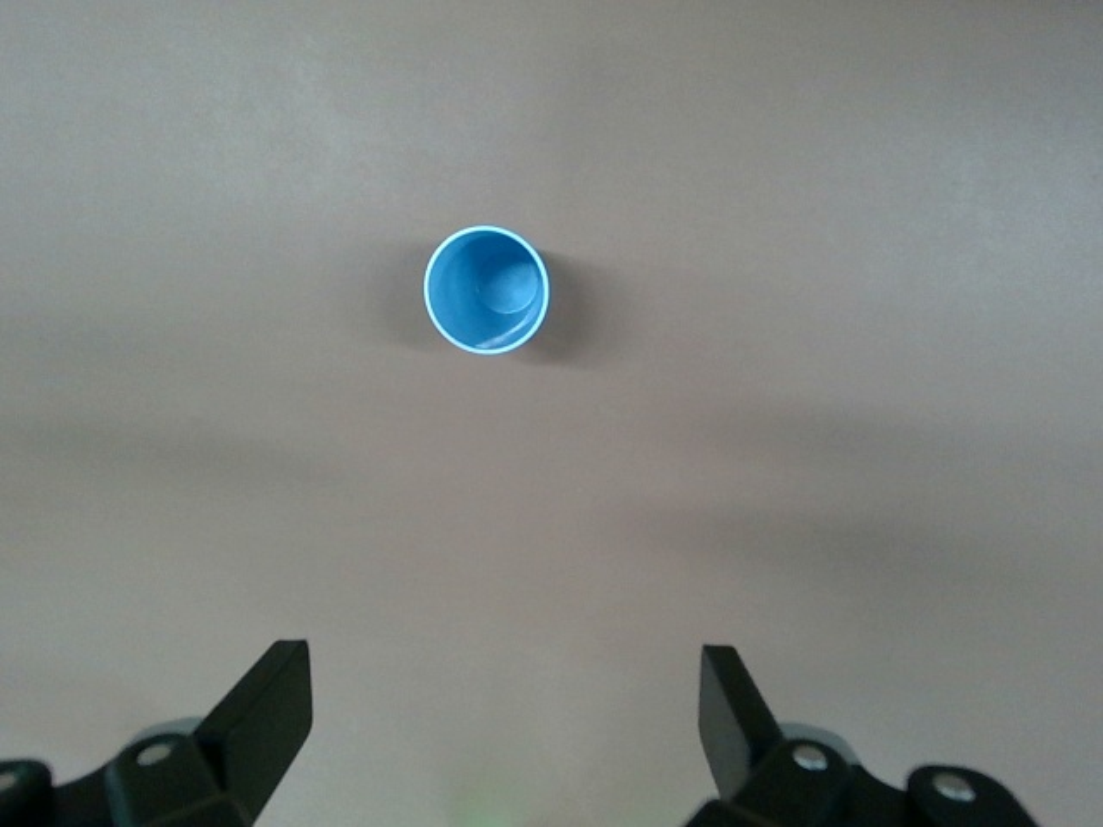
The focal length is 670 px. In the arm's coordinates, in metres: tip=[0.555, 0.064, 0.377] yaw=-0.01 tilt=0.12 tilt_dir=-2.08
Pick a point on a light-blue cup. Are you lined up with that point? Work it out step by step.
Light-blue cup: at (488, 293)
Spot straight below the gripper: (565, 384)
Error right in the image ≈ -0.060 m
Error up in the image ≈ 0.072 m
Image right, in the arm's axes = (cos(yaw), sin(yaw)) = (cos(-0.01), sin(-0.01)) = (1.000, -0.010)
Image up, in the arm's axes = (-sin(yaw), cos(yaw)) = (0.010, 1.000)
Move = error right × image right + error up × image up = -0.060 × (1.000, -0.010) + 0.072 × (0.010, 1.000) = (-0.059, 0.073) m
Target = tip + move = (0.555, 0.064) + (-0.059, 0.073) = (0.496, 0.137) m
Distance to move = √((-0.059)² + 0.073²) = 0.094 m
Lined up (within 0.02 m)? 0.094 ≥ 0.02, so no
